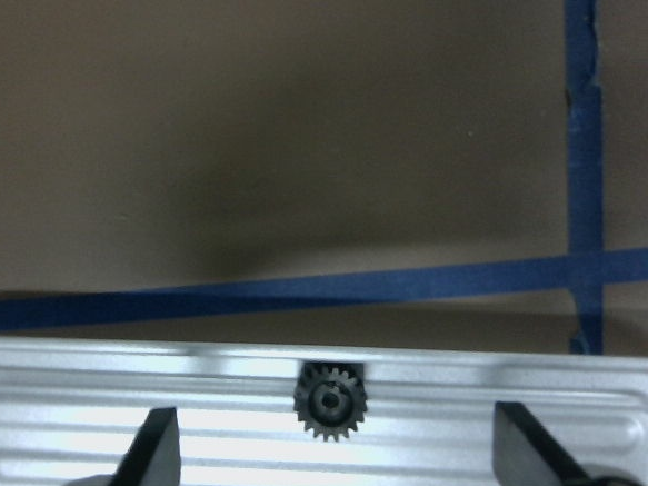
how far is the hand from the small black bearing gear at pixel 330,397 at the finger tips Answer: 0.5 in.
